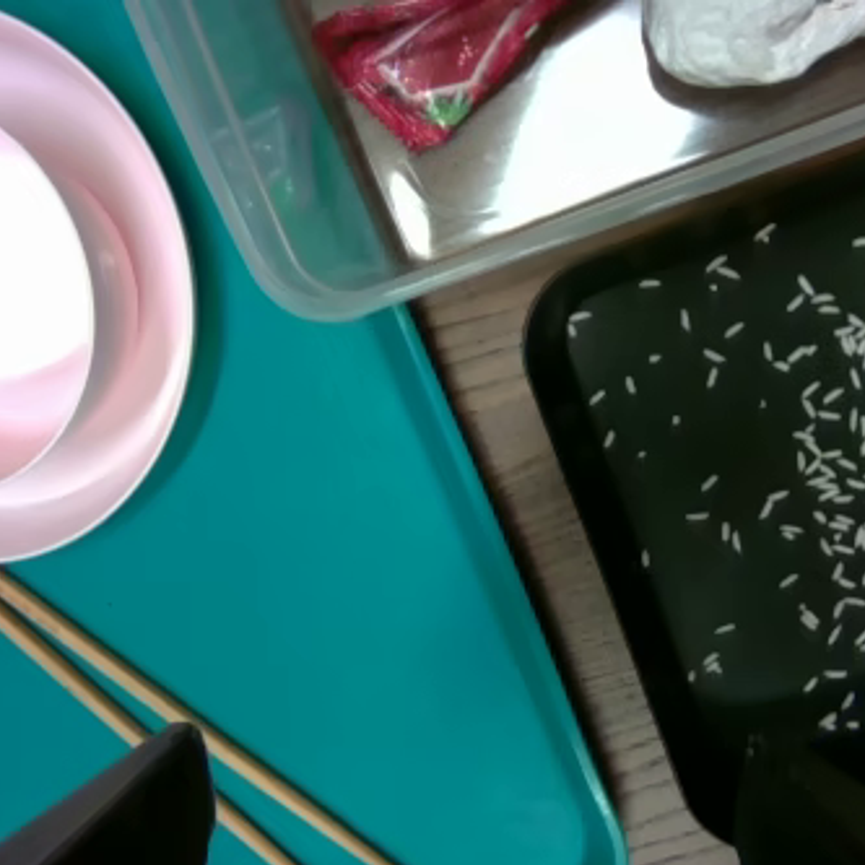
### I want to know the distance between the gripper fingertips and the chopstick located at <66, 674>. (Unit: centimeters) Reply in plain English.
28.1 centimeters in a straight line.

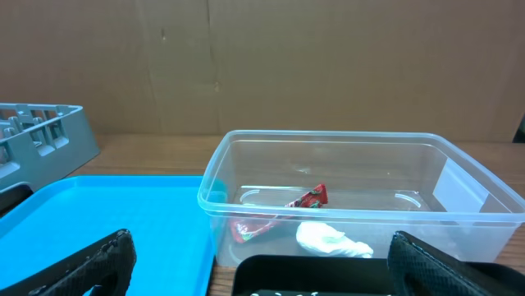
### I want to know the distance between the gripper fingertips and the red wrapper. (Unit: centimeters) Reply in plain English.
17.9 centimeters in a straight line.

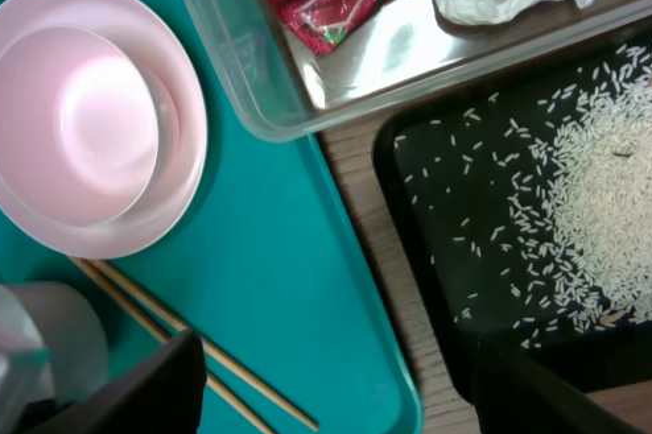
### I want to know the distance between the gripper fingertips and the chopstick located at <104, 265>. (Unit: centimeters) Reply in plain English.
28.5 centimeters in a straight line.

